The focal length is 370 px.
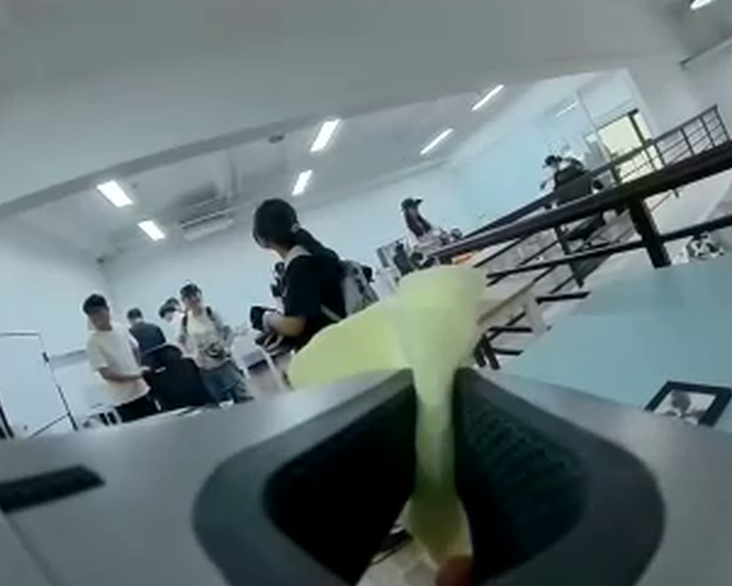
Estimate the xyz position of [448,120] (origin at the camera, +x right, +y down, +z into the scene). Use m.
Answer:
(1.289, -2.736, 5.230)

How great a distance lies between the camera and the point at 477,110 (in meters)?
5.047

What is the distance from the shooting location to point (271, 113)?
207.3 cm

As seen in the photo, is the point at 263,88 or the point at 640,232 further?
the point at 263,88

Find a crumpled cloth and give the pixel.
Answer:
(402, 329)

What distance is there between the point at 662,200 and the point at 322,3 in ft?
15.532

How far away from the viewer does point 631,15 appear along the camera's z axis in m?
3.689

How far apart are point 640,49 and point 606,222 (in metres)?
3.170

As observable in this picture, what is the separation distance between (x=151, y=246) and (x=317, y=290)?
527.0 cm

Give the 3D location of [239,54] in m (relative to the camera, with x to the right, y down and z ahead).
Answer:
(-0.890, -1.469, 1.993)

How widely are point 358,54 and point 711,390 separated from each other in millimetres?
2710

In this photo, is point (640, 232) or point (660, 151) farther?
point (660, 151)

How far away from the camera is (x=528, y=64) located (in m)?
2.859

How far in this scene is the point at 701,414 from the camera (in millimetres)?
394

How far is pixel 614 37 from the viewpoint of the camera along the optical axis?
3.425m

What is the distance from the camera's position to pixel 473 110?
4.981 meters

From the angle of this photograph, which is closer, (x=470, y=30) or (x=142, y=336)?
(x=470, y=30)

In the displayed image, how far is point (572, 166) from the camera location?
3.837 m
